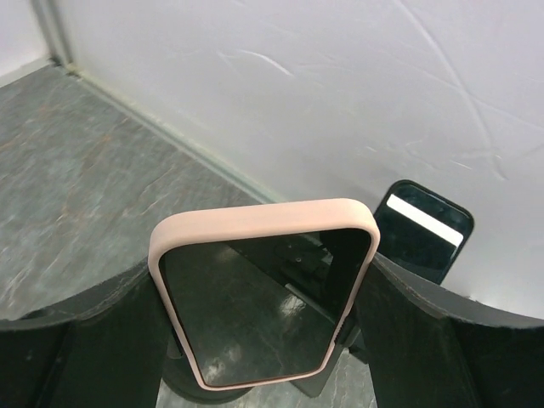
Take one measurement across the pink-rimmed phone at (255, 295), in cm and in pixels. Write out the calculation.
True span ≈ 7.4 cm
Edge pixels: (165, 304), (358, 286)
Span in the image = √((358 - 165)² + (304 - 286)²) = 194 px
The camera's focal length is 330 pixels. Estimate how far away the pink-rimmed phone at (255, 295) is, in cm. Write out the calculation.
Depth = focal length × true span / span in the image = 330 × 7.4 / 194 = 12.6 cm
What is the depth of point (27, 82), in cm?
47.8
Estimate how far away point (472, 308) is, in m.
0.077
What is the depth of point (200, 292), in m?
0.119
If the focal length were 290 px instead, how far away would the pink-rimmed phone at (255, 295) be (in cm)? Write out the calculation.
Depth = focal length × true span / span in the image = 290 × 7.4 / 194 = 11.1 cm
